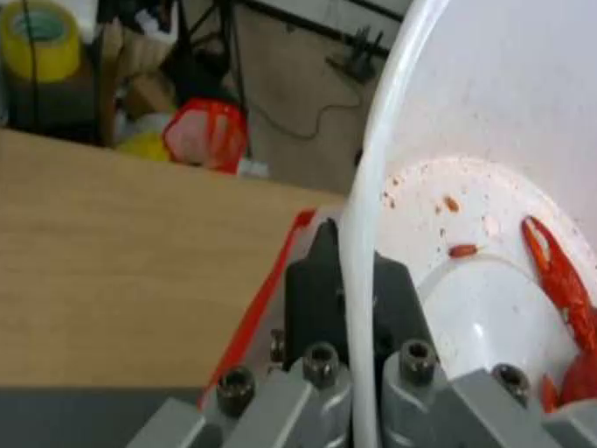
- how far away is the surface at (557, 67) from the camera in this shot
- 20.1 cm
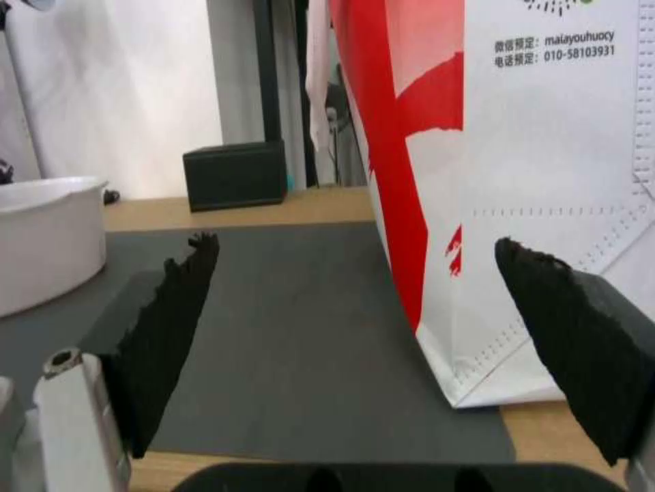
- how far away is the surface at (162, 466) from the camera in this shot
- 20.7 cm
